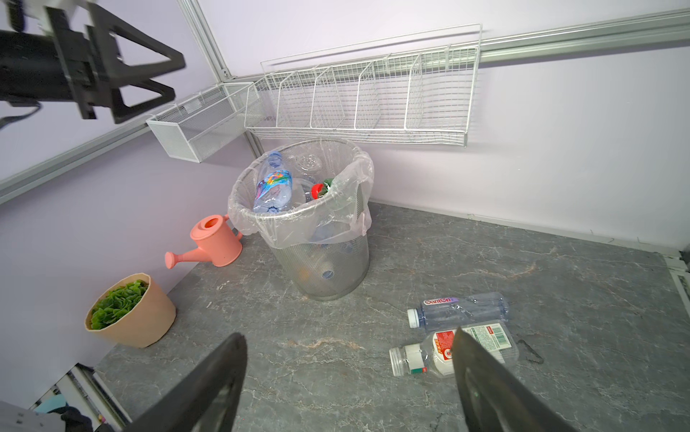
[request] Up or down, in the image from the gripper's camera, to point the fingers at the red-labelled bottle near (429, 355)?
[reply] Should be down.
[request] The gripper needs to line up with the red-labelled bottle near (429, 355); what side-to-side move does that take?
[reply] Best guess: 147 millimeters right.
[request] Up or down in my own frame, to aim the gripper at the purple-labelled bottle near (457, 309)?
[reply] Shift down.
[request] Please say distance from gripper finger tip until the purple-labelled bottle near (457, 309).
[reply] The gap is 435 millimeters.
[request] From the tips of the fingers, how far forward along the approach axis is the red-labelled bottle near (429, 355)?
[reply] 209 millimeters along the approach axis.
